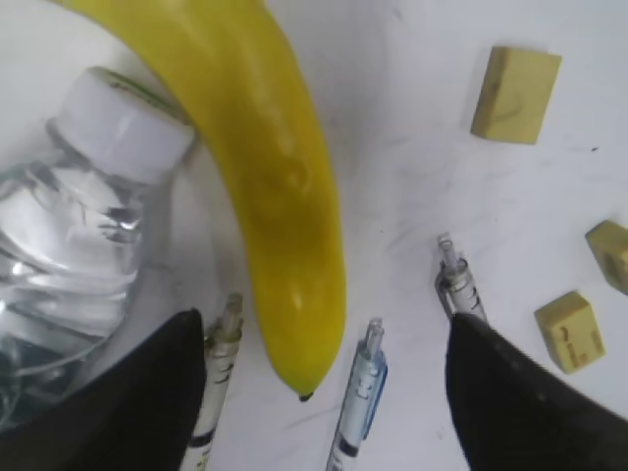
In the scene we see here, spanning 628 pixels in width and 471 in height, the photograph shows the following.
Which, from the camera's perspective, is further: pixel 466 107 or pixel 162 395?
pixel 466 107

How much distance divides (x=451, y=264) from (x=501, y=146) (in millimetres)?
51

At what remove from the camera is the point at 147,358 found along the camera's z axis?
0.092m

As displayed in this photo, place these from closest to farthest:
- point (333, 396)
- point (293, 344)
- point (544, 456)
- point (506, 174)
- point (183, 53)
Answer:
point (544, 456)
point (183, 53)
point (293, 344)
point (506, 174)
point (333, 396)

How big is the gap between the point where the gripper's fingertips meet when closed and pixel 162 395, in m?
0.042

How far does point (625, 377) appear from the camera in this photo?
0.250m

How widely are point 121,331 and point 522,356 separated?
0.473ft

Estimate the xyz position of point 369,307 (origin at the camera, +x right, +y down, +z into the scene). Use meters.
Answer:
(0.023, 0.038, 0.203)

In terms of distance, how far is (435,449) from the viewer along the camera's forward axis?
0.243 metres

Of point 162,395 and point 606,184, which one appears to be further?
point 606,184

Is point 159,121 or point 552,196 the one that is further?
point 552,196

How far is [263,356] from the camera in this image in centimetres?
20.1

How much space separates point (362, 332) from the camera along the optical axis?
20.6 centimetres

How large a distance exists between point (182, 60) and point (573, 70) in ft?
0.469

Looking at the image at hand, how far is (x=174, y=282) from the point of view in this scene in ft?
0.592

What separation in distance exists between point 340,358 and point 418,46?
0.129 m

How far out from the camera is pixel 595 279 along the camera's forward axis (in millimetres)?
221

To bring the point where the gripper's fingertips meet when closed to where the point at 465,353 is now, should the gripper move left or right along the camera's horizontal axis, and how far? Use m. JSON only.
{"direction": "right", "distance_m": 0.031}

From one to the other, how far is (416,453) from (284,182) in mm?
173

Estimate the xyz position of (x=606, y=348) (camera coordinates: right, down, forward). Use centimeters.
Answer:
(14.4, 6.5, 24.0)

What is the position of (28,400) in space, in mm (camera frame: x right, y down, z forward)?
(-80, 52, 136)

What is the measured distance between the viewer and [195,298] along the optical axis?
0.185 metres

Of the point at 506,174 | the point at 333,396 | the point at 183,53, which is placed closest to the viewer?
the point at 183,53

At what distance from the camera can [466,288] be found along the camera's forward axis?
207 millimetres

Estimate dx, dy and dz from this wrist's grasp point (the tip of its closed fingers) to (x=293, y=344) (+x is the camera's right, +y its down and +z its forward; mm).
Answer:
(-9, 11, 40)

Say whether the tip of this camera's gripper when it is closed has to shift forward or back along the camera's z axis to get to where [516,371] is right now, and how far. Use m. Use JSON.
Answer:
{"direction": "back", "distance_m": 0.032}

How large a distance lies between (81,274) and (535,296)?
0.185 m
